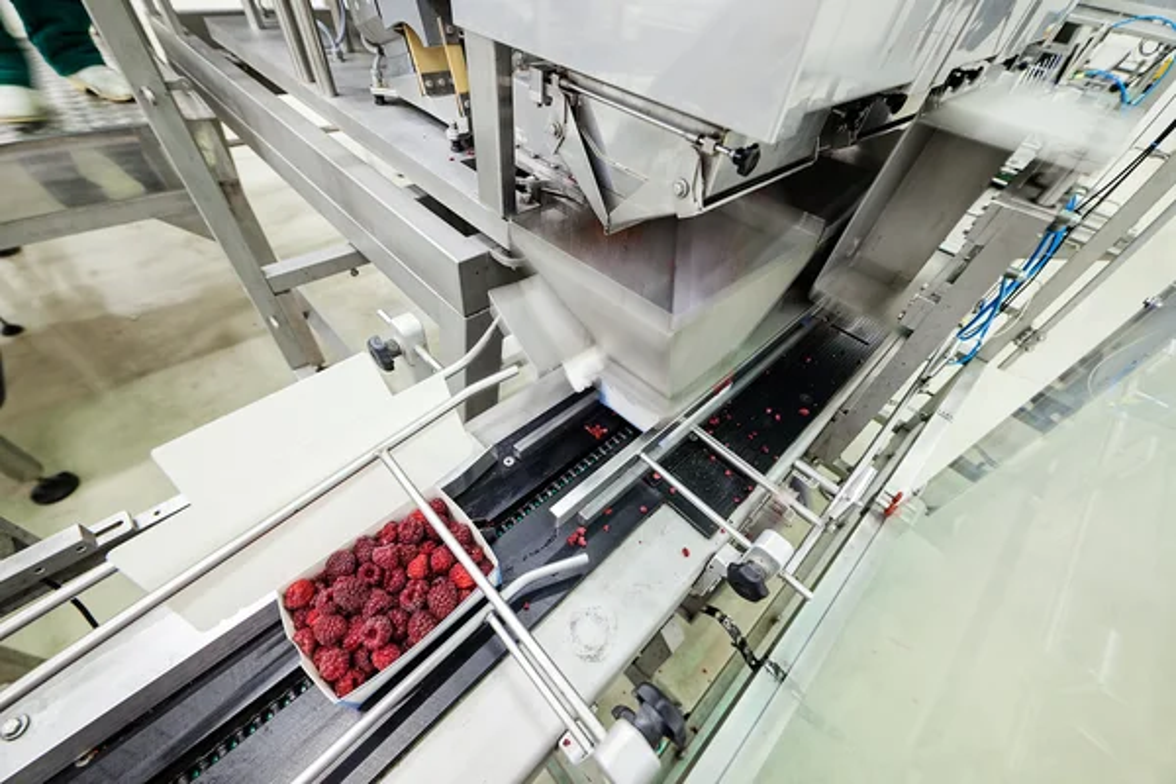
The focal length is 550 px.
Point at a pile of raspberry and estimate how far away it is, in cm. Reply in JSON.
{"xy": [381, 598], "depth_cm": 46.1}
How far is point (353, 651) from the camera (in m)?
0.435
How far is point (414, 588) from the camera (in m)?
0.473
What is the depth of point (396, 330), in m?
0.628
